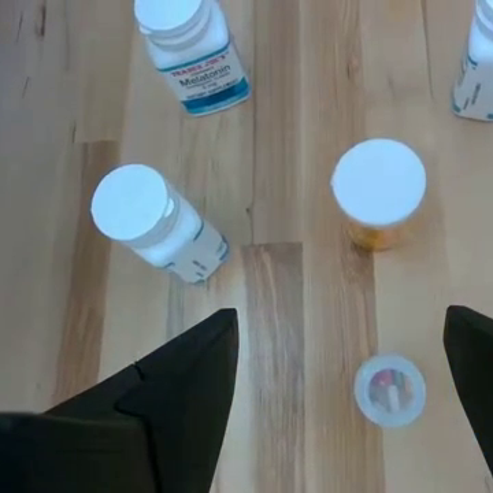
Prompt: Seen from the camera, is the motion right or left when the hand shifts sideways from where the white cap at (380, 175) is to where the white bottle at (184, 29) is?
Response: Left.

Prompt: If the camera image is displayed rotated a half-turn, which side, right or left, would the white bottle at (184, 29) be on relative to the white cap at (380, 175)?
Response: Right.

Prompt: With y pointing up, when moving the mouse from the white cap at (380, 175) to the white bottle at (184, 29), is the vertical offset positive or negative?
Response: Positive.

